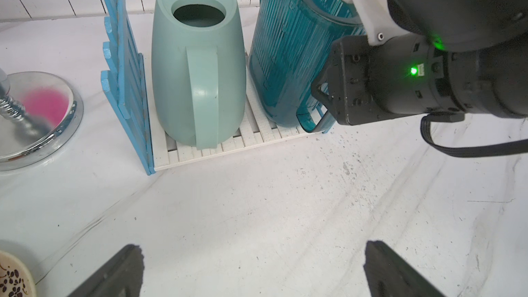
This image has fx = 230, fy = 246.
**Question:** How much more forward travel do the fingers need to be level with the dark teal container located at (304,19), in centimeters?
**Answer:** Approximately 17.8 centimeters.

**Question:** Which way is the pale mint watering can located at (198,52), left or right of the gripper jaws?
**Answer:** Easy: left.

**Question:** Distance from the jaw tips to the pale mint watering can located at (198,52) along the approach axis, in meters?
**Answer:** Around 0.154 meters forward.

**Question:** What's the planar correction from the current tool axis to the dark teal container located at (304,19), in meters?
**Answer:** You'd move 0.060 meters to the right and 0.068 meters up.

